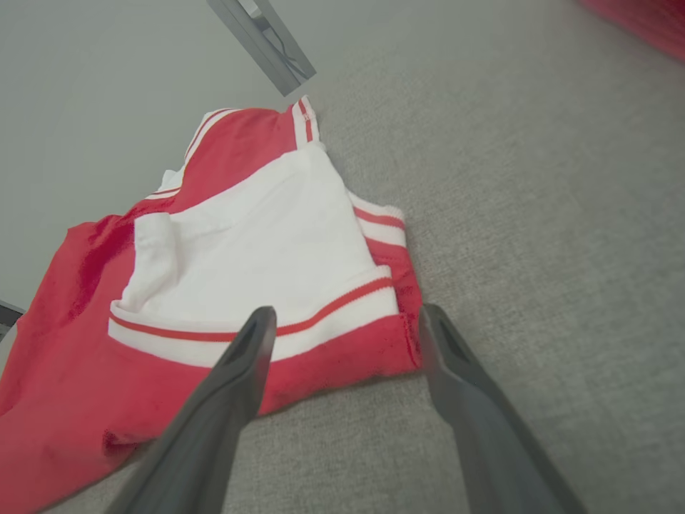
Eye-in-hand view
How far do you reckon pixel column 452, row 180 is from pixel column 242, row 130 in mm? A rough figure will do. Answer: 178 mm
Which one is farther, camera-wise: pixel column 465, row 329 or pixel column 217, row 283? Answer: pixel column 217, row 283
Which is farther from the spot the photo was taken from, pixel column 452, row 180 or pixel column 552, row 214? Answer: pixel column 452, row 180
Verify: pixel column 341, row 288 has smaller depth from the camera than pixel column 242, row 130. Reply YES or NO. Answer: YES
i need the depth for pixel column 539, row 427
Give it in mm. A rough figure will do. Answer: 84 mm
